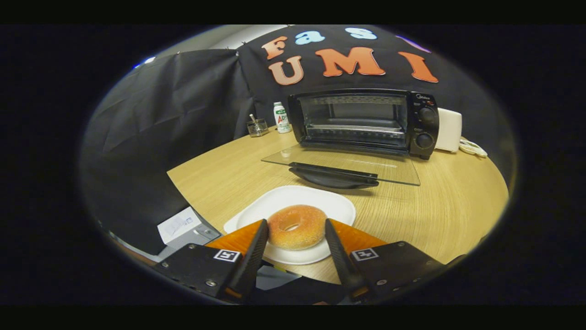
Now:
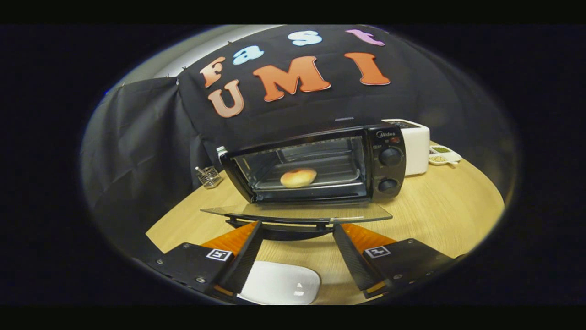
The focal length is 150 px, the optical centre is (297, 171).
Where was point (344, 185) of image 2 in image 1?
[387, 133]
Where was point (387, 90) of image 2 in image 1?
[435, 87]
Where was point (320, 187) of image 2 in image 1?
[365, 132]
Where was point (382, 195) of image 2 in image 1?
[419, 149]
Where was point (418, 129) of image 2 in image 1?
[452, 112]
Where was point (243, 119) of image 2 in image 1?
[299, 88]
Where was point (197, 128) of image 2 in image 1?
[252, 91]
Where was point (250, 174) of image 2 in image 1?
[307, 116]
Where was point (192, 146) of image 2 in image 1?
[243, 105]
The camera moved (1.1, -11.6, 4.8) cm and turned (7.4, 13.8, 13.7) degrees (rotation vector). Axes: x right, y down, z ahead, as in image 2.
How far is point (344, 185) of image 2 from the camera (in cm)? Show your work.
Same point in image 1: (387, 133)
Lens distortion: too large to triangulate
Depth by eye ≈ 26.9 cm
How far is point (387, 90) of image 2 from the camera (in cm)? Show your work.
Same point in image 1: (435, 87)
Lens distortion: too large to triangulate
Depth by eye ≈ 55.9 cm
